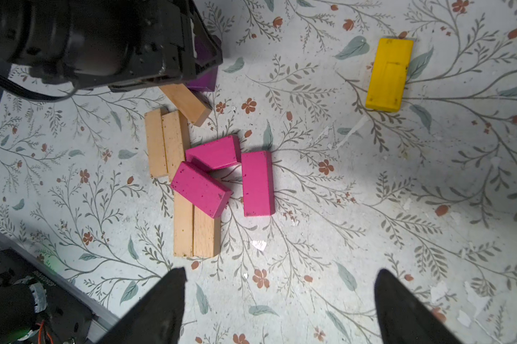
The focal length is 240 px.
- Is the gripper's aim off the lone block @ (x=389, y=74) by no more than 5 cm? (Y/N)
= N
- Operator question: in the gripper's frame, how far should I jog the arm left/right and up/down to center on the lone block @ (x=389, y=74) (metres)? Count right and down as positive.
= [0.096, -0.046]
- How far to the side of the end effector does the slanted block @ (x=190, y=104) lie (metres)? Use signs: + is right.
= -0.106
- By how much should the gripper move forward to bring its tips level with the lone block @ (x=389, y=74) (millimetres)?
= 157
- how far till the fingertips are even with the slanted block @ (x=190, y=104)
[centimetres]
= 20.2
